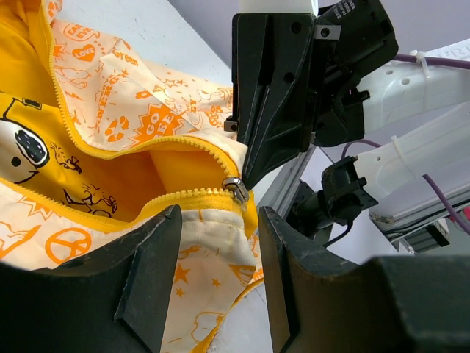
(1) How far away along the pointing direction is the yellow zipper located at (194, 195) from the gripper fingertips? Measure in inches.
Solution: 0.5 in along the approach axis.
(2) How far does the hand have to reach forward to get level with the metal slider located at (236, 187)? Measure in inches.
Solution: The metal slider located at (236, 187): 0.8 in.
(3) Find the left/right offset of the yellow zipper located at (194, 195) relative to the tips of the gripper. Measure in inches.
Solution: It's 0.5 in left.
